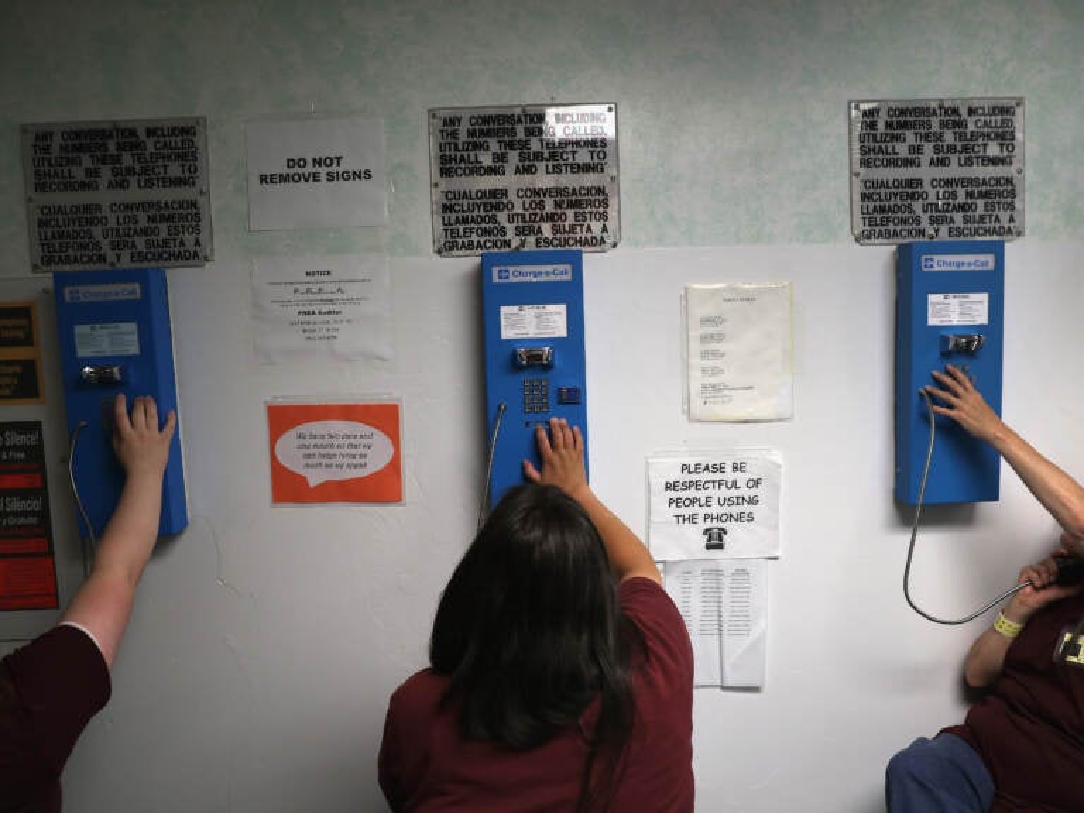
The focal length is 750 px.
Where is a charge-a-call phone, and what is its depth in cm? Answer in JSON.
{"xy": [112, 367], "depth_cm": 152.0}
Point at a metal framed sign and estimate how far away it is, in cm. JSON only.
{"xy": [117, 194], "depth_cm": 162.8}
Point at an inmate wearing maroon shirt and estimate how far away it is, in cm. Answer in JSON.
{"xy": [561, 761], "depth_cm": 103.1}
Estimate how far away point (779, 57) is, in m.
1.60
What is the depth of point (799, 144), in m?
1.62
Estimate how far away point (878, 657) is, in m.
1.69
